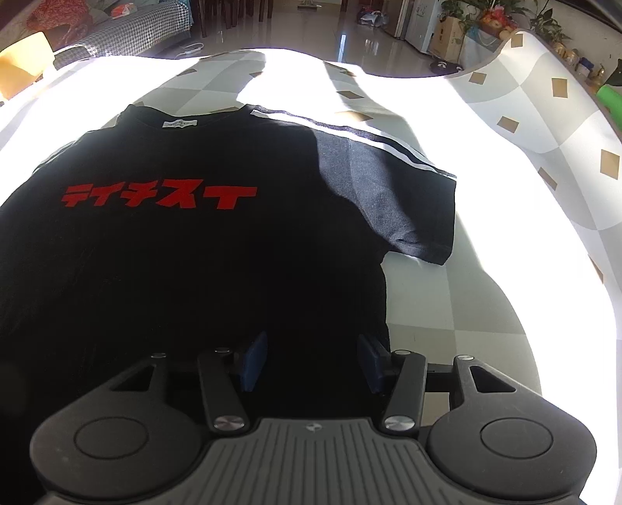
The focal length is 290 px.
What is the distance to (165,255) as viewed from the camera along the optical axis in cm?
19.5

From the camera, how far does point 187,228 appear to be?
0.211 metres

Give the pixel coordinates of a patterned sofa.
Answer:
(136,27)

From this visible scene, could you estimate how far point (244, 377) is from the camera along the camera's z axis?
89 mm

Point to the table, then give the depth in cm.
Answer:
[485, 291], 21.0 cm

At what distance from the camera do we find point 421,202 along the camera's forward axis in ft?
0.787

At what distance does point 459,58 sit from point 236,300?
2180 mm

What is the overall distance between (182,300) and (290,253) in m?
0.079

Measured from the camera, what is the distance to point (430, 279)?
21.1cm

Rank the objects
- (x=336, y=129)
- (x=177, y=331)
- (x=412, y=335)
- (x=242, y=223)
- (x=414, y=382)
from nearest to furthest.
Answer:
(x=414, y=382) → (x=177, y=331) → (x=412, y=335) → (x=242, y=223) → (x=336, y=129)

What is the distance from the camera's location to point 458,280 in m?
0.213

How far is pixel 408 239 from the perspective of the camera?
0.709 feet

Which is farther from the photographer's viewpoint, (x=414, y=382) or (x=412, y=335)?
(x=412, y=335)

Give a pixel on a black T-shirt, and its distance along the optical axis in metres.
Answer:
[194, 272], 0.189 metres

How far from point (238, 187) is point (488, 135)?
44.7cm

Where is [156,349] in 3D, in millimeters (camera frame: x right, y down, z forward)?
(-86, 43, 139)

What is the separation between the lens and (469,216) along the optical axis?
0.858ft

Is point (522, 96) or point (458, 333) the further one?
point (522, 96)

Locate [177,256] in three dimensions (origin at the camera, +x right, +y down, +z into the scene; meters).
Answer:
(-0.100, -0.011, 0.196)

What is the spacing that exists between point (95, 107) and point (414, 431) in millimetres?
699
